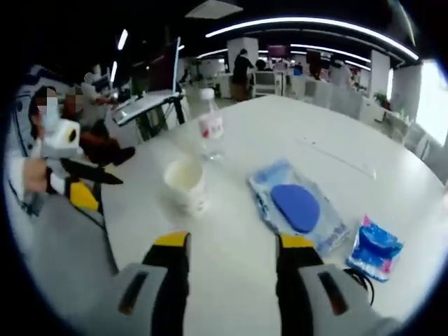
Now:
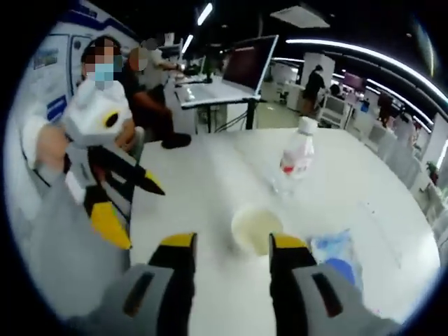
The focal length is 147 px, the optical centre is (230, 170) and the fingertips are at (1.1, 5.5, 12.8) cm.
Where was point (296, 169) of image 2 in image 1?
[210, 129]
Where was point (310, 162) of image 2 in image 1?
[221, 120]
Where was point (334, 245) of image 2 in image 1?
[274, 175]
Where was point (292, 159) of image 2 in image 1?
[205, 124]
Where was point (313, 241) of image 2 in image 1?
[251, 179]
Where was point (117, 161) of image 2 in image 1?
[83, 167]
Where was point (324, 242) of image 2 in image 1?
[262, 176]
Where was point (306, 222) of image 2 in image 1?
[242, 170]
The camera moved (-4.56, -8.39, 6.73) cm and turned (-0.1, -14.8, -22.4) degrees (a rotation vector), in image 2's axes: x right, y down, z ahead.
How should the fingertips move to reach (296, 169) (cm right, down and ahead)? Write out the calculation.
Same point in image 1: (210, 129)
Lens distortion: small
Corrected for the turn = (210, 129) rotated by (0.1, 14.8, 22.4) degrees = (265, 131)
Parallax in y = 131 - 169 = -38 px
Pixels from centre = 131 - 170 = -39 px
Depth = (focal length * move down - pixels from centre * move ahead) / parallax = (147 * (-8.39) - (-39) * 6.73) / (-38) = (-1233.33 - (-262.47)) / (-38) = -970.86 / (-38) = 25.5 cm
Right of the camera ≈ 12.3 cm
Down from the camera ≈ -0.2 cm
Offset = (right, down, depth) - fingertips = (12.3, -0.2, 25.5) - (1.1, 5.5, 12.8) = (11.2, -5.7, 12.7) cm
Between the fingers? no
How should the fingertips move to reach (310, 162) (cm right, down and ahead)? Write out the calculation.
Same point in image 1: (221, 120)
Lens distortion: significant, but it mostly cancels in the depth
Corrected for the turn = (221, 120) rotated by (0.1, 14.8, 22.4) degrees = (279, 126)
Parallax in y = 126 - 162 = -36 px
Pixels from centre = 126 - 170 = -44 px
Depth = (focal length * move down - pixels from centre * move ahead) / parallax = (147 * (-8.39) - (-44) * 6.73) / (-36) = (-1233.33 - (-296.12)) / (-36) = -937.21 / (-36) = 26.0 cm
Right of the camera ≈ 15.8 cm
Down from the camera ≈ -1.6 cm
Offset = (right, down, depth) - fingertips = (15.8, -1.6, 26.0) - (1.1, 5.5, 12.8) = (14.7, -7.1, 13.2) cm
Between the fingers? no
